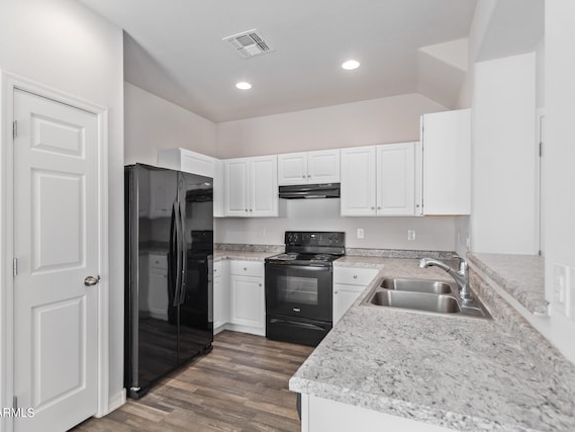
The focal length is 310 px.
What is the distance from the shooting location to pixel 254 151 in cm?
430

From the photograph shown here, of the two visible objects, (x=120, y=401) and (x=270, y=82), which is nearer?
(x=120, y=401)

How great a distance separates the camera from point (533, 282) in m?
1.08

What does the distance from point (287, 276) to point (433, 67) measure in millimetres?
2405

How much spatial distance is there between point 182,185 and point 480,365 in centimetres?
247

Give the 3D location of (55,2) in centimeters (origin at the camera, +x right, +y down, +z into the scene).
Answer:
(-140, -128, 187)

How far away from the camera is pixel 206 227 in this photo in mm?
3110

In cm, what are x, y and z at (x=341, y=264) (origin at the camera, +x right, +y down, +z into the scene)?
(55, 50, 318)

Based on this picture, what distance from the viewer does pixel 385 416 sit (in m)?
0.80

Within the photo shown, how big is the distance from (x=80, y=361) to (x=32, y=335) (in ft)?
1.25

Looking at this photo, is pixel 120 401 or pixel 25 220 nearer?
pixel 25 220

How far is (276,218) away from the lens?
4109 millimetres

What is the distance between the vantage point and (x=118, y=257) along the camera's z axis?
2.27m

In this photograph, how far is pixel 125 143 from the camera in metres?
3.09

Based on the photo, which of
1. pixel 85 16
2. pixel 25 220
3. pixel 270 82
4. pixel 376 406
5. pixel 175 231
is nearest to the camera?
pixel 376 406

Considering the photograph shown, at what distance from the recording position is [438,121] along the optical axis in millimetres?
2308

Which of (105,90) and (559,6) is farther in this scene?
(105,90)

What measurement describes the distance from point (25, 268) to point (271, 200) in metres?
2.46

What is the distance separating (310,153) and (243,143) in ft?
4.04

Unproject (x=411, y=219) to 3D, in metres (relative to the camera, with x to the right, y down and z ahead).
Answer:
(1.39, 0.03, 3.50)

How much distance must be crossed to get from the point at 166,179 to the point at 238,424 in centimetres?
187

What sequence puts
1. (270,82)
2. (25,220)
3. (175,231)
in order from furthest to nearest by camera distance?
(270,82)
(175,231)
(25,220)

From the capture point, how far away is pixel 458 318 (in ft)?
4.52
